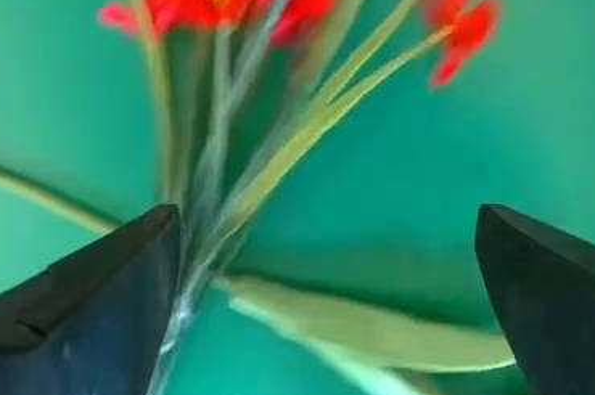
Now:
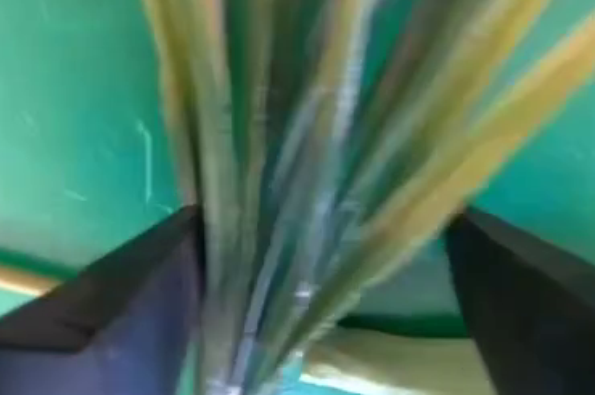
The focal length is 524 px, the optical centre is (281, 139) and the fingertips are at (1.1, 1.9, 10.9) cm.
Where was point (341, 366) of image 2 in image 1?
[250, 297]
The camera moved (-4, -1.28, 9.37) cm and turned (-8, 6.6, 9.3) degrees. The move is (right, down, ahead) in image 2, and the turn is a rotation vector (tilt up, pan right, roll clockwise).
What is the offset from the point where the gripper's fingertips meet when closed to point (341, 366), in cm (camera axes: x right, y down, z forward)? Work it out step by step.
In image 1: (250, 297)
Lens distortion: small
Without the rotation = (250, 297) rotated by (8, -6.6, -9.3) degrees = (211, 229)
Parallax in y = 229 − 366 = -137 px
Pixels from centre = 229 − 139 = 90 px
Depth = (focal length × move down − pixels from centre × move ahead) / parallax = (524 × (-1.28) − 90 × 9.37) / (-137) = (-670.72 − 843.3) / (-137) = -1514.02 / (-137) = 11.1 cm
Right of the camera = (x − centre x) × depth / focal length = (341 − 281) × 11.1 / 524 = 1.3 cm
Down from the camera = (y − centre y) × depth / focal length = (366 − 139) × 11.1 / 524 = 4.8 cm
Offset = (right, down, depth) − fingertips = (1.3, 4.8, 11.1) − (1.1, 1.9, 10.9) = (0.2, 2.9, 0.2) cm
Would the fingertips close on that exact spot? no
